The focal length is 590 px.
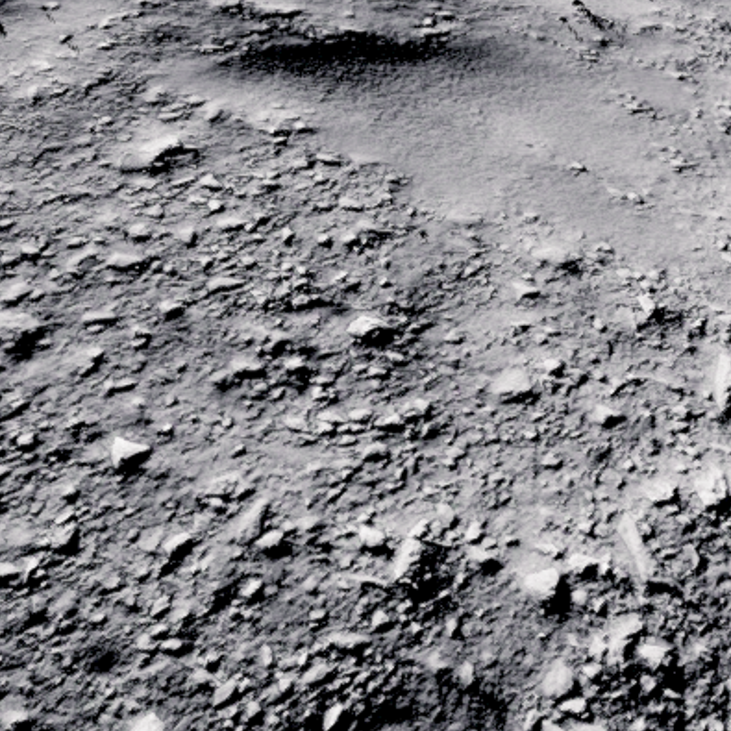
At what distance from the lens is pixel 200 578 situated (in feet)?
3.18

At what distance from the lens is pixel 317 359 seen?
1338mm

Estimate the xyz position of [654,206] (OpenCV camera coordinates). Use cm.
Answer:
(86, -46, 198)

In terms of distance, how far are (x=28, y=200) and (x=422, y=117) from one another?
1268 millimetres

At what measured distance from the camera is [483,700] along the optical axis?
932mm

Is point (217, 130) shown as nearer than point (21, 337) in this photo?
No

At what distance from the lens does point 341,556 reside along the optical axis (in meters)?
1.05

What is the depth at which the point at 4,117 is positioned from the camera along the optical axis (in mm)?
1715

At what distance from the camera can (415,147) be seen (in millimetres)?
1971

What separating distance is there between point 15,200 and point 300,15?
1.51 m

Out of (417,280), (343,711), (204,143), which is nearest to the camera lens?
(343,711)

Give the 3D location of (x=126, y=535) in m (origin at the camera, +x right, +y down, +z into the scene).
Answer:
(-0.43, 0.31, 0.99)

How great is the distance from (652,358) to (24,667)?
4.88 ft

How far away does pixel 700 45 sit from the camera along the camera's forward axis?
2991 mm

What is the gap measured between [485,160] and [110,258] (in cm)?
120

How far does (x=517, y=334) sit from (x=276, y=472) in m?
0.71

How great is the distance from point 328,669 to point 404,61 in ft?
7.13

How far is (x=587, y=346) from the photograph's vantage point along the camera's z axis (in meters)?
1.52

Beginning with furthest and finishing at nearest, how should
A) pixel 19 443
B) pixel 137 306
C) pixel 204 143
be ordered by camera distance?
pixel 204 143, pixel 137 306, pixel 19 443

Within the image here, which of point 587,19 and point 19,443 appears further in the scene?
point 587,19

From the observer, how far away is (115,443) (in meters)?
1.11

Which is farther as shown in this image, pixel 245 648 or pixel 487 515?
pixel 487 515

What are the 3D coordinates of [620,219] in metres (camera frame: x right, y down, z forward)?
(0.74, -0.41, 1.90)
